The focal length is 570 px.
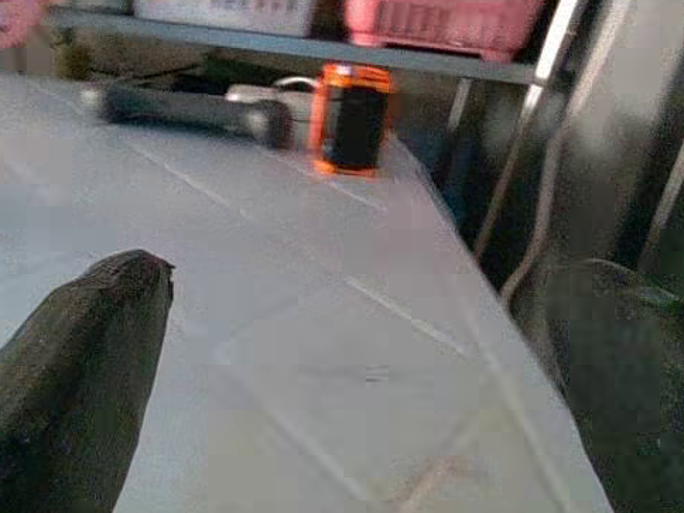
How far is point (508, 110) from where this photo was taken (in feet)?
2.846

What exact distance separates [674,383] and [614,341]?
0.51 inches

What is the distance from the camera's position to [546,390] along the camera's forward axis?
11.29 inches

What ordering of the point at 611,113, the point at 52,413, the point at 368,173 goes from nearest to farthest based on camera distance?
the point at 52,413 < the point at 368,173 < the point at 611,113

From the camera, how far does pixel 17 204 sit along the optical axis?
0.364m

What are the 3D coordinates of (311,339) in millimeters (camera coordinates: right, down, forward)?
(-15, 41, 287)

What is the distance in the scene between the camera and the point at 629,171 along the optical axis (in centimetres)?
66.7

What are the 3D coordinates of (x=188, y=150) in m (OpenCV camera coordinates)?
(-0.142, -0.098, 0.521)

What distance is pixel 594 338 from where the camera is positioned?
9.0cm

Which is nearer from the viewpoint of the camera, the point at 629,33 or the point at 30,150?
the point at 30,150

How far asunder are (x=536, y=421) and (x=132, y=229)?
0.257 meters

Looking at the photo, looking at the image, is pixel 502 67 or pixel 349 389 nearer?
pixel 349 389

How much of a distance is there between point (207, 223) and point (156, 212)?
0.037m

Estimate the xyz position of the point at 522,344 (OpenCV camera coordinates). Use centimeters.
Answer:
(9.8, 4.8, 32.2)

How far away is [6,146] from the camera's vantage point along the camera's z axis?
0.459 meters

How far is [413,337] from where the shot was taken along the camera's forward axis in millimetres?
307

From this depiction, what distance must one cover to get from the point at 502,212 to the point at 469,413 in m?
0.645

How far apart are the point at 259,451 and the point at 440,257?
22.5 cm

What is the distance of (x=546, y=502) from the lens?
0.728 feet

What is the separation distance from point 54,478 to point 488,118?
3.132 ft

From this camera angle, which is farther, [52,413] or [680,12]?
[680,12]

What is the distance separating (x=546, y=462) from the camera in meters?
0.240

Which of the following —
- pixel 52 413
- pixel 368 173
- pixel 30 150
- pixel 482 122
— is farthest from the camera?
pixel 482 122
